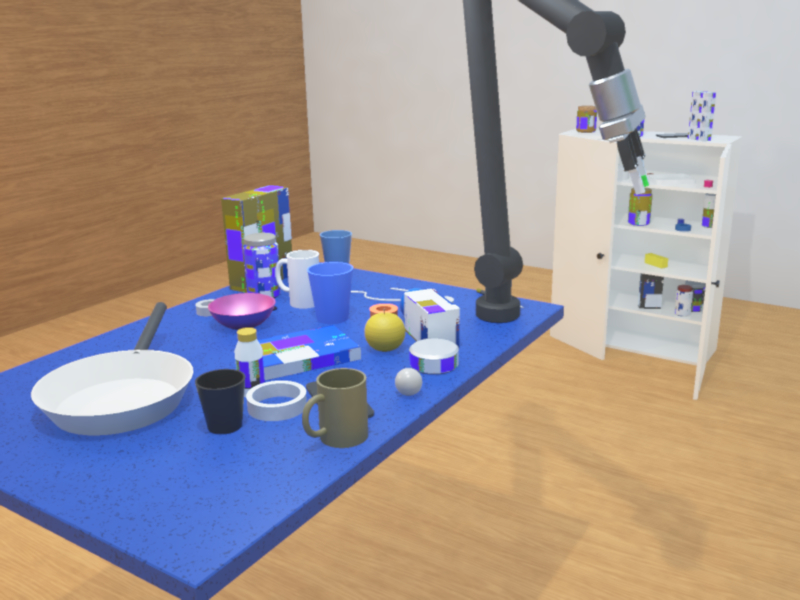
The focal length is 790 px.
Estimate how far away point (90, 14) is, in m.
3.77
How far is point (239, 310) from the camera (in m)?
1.62
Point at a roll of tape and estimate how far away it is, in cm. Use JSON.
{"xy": [276, 391], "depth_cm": 127.2}
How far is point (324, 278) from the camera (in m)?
1.53
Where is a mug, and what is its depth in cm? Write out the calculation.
Position in the image: (339, 408)
Edges: (335, 369), (335, 447)
Apparent span = 447 - 369 = 78 px
Real span: about 11.3 cm
Depth = focal length * real span / apparent span = 790 * 11.3 / 78 = 114.4 cm
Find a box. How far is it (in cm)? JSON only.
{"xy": [252, 220], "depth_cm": 173.9}
